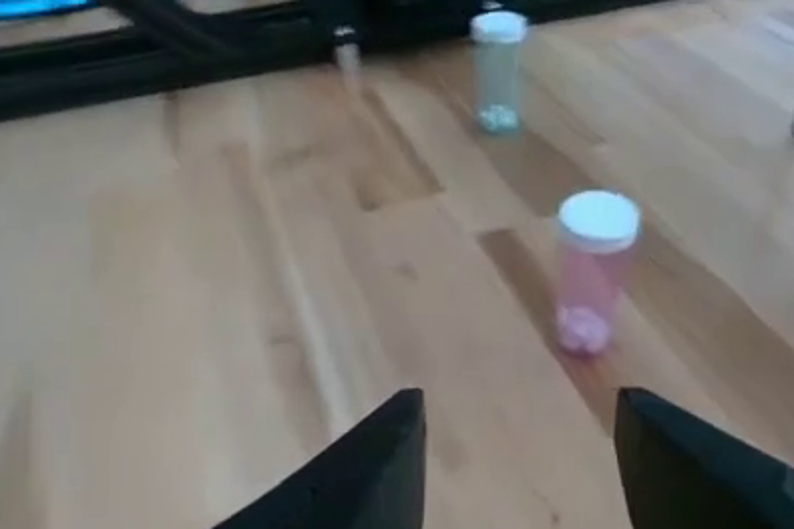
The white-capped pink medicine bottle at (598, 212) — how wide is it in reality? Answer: Looks like 2 cm.
